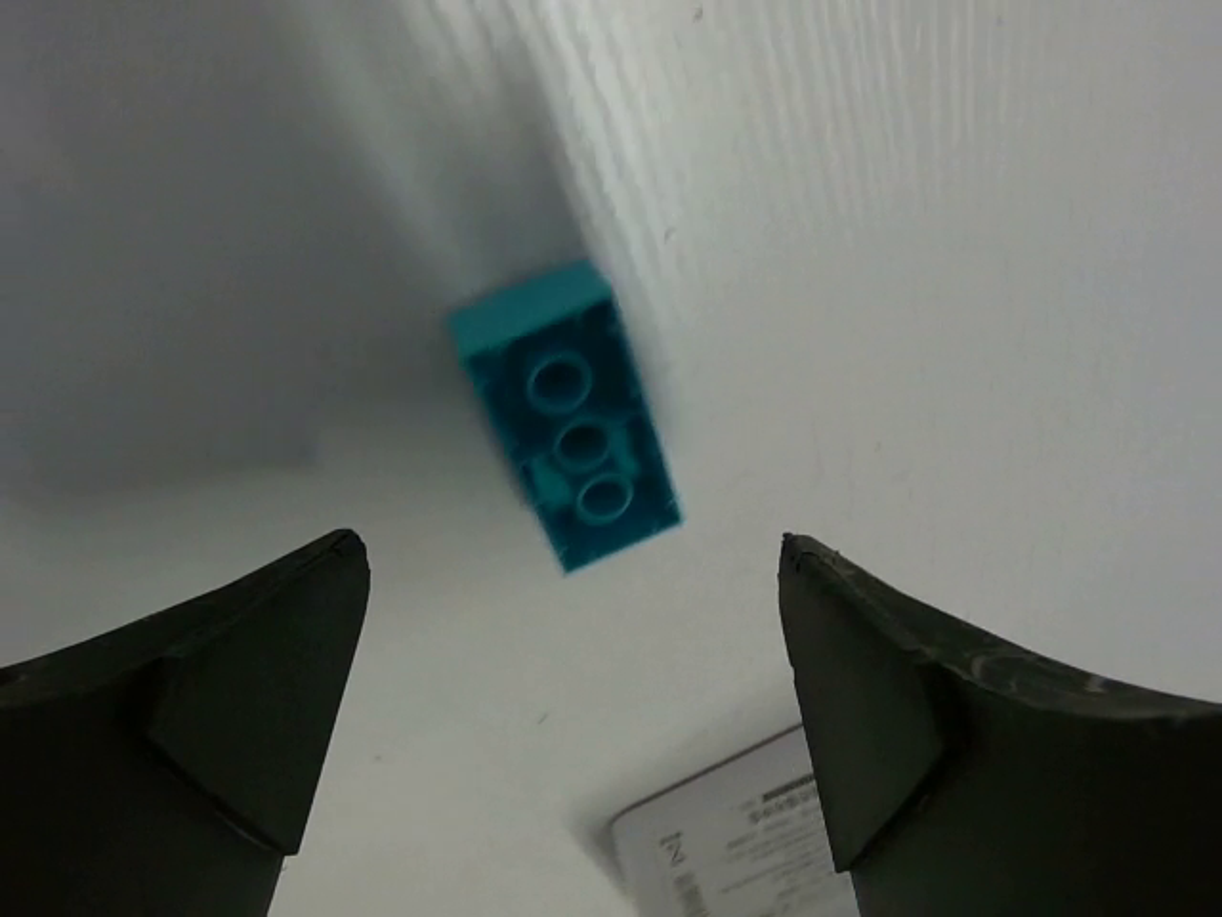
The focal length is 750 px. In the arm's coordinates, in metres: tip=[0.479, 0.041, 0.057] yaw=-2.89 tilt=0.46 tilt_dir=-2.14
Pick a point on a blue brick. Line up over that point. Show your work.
Blue brick: at (541, 344)
Spot straight below the gripper: (542, 495)
Gap right in the image: about 0.002 m
Gap up in the image: about 0.036 m
Image right, in the arm's axes = (cos(yaw), sin(yaw)) = (cos(-2.89), sin(-2.89)) = (-0.969, -0.249)
Image up, in the arm's axes = (-sin(yaw), cos(yaw)) = (0.249, -0.969)
Move = gap right * image right + gap up * image up = 0.002 * (-0.969, -0.249) + 0.036 * (0.249, -0.969) = (0.007, -0.035) m
New position = tip + move = (0.479, 0.041) + (0.007, -0.035) = (0.486, 0.006) m
Distance to move = sqrt(0.007^2 + (-0.035)^2) = 0.036 m
Already lined up (within 0.02 m)? 0.036 >= 0.02, so no
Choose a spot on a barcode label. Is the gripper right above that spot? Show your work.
Barcode label: at (690, 883)
Spot straight below the gripper: (542, 495)
Gap right in the image: about 0.043 m
Gap up in the image: about -0.169 m
Image right, in the arm's axes = (cos(yaw), sin(yaw)) = (cos(-2.89), sin(-2.89)) = (-0.969, -0.249)
Image up, in the arm's axes = (-sin(yaw), cos(yaw)) = (0.249, -0.969)
Move = gap right * image right + gap up * image up = 0.043 * (-0.969, -0.249) + (-0.169) * (0.249, -0.969) = (-0.084, 0.153) m
New position = tip + move = (0.479, 0.041) + (-0.084, 0.153) = (0.395, 0.194) m
Distance to move = sqrt((-0.084)^2 + 0.153^2) = 0.175 m
Lined up (within 0.02 m)? 0.175 >= 0.02, so no
